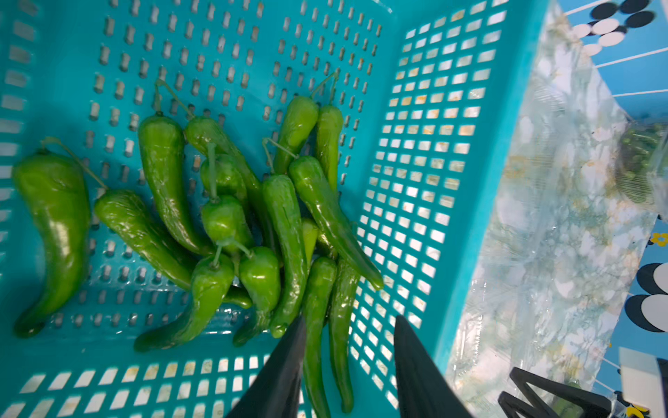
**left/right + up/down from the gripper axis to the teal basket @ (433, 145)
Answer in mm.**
66 millimetres right; 42 millimetres up

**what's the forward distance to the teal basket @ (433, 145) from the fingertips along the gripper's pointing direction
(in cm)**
about 10.7 centimetres

